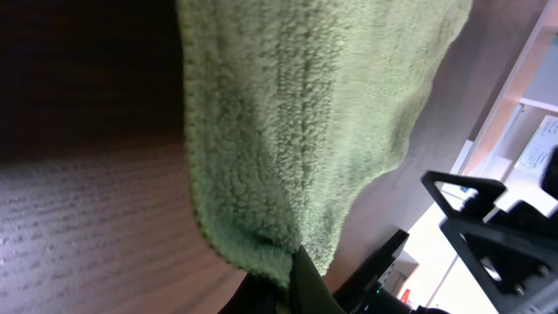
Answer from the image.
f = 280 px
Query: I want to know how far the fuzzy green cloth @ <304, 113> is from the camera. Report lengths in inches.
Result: 5.6
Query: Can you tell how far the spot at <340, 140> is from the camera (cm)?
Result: 19.0
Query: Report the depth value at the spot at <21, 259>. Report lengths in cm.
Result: 7.8
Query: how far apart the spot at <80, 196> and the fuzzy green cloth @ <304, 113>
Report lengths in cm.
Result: 9.9
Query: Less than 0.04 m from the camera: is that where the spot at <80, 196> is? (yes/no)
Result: no
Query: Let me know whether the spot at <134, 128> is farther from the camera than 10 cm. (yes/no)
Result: no
